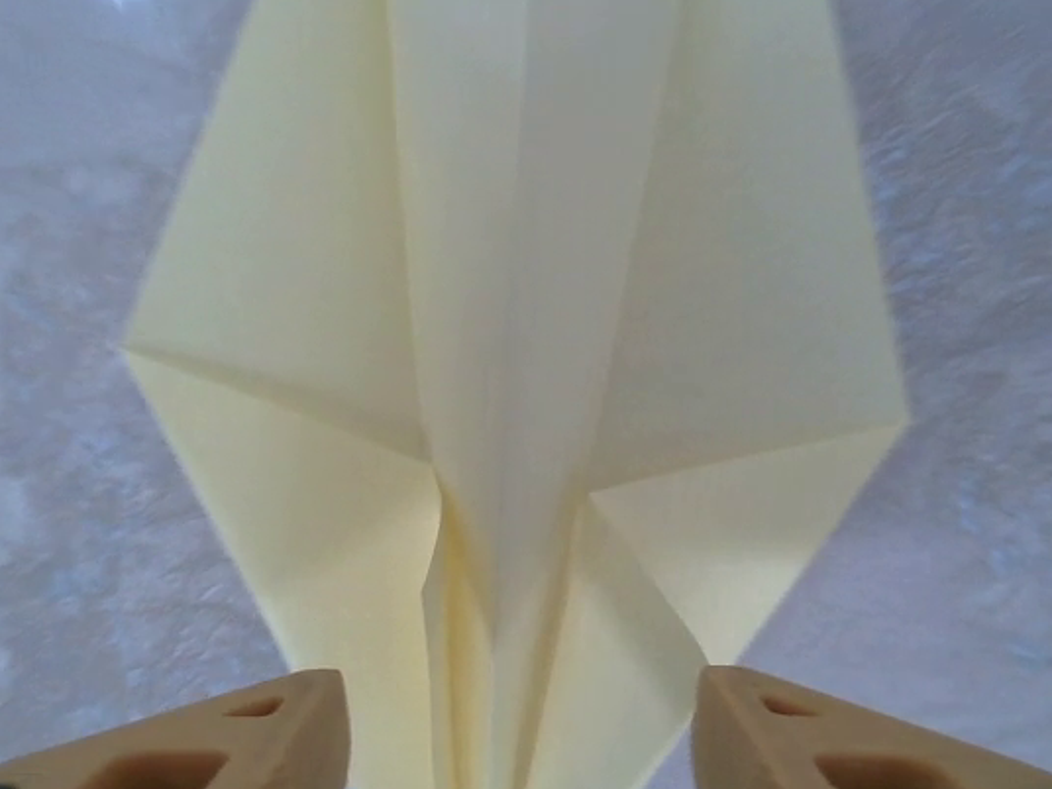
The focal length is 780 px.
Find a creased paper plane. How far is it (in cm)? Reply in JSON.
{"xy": [505, 352], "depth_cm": 14.8}
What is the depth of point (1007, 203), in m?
0.143
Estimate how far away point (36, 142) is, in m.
0.158
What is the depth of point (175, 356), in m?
0.155
